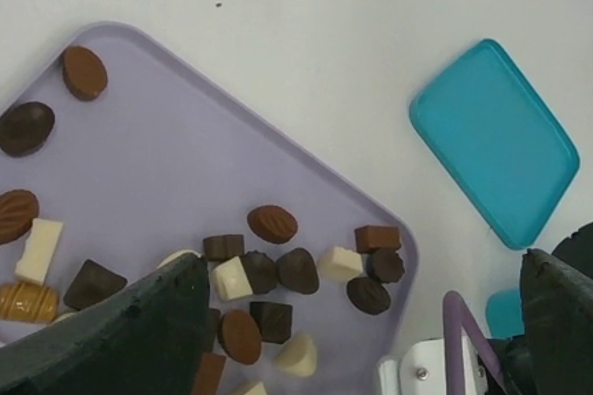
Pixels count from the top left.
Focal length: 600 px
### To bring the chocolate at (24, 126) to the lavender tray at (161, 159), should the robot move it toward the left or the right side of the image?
right

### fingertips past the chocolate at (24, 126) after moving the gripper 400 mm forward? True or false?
true

